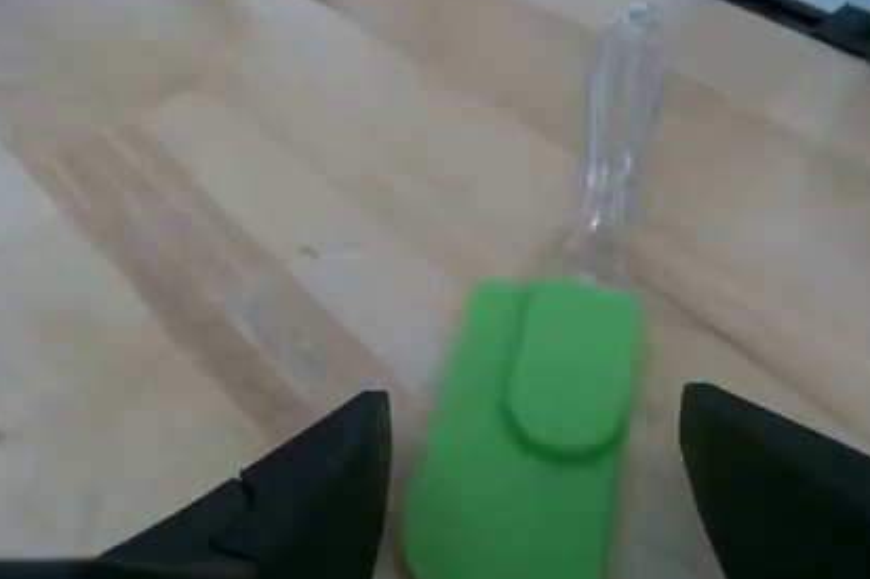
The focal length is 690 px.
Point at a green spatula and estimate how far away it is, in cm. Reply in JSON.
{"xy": [510, 502], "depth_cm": 11.0}
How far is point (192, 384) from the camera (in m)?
0.13
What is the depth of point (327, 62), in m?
0.20
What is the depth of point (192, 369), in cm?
12.8
